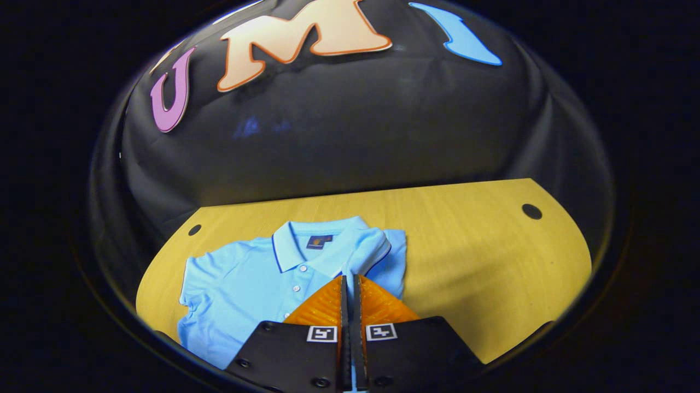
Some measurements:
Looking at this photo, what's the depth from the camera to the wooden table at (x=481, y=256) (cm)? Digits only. 18.8
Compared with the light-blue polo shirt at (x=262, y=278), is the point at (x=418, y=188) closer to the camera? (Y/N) N
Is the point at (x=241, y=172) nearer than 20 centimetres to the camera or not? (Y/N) N
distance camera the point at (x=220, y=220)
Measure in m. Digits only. 0.380
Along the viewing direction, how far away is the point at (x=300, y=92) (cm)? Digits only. 25.0
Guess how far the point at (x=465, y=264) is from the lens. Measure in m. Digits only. 0.188
